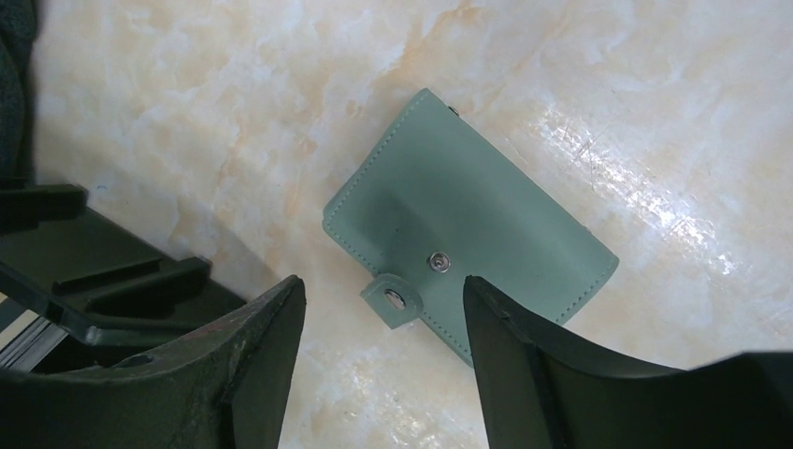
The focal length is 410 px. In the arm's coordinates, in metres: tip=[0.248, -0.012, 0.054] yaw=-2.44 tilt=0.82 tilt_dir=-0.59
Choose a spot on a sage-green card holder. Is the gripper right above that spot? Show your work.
Sage-green card holder: at (439, 215)
Going straight down, the gripper lands at: (390, 279)
Gap right in the picture ≈ 0.015 m
Gap up in the picture ≈ 0.024 m
Picture right, in the arm's axes = (cos(yaw), sin(yaw)) = (cos(-2.44), sin(-2.44)) = (-0.764, -0.645)
Picture up, in the arm's axes = (-sin(yaw), cos(yaw)) = (0.645, -0.764)
Move = gap right × picture right + gap up × picture up = 0.015 × (-0.764, -0.645) + 0.024 × (0.645, -0.764) = (0.004, -0.028) m
Goal = tip + move = (0.248, -0.012) + (0.004, -0.028) = (0.252, -0.040) m
Length of the move = √(0.004² + (-0.028)²) = 0.028 m
Lined up (within 0.02 m)? 0.028 ≥ 0.02, so no
